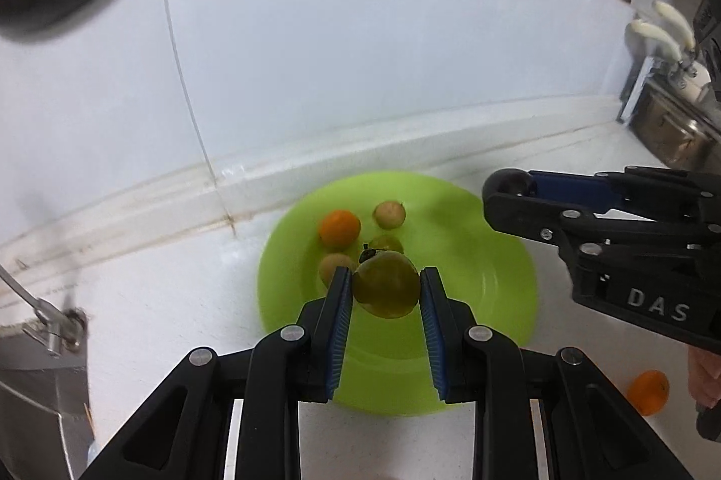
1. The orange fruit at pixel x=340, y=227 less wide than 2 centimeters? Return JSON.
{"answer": false}
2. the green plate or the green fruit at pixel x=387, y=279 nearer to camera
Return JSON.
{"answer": "green fruit"}
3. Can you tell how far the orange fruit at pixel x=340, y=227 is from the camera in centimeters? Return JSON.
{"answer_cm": 24.4}
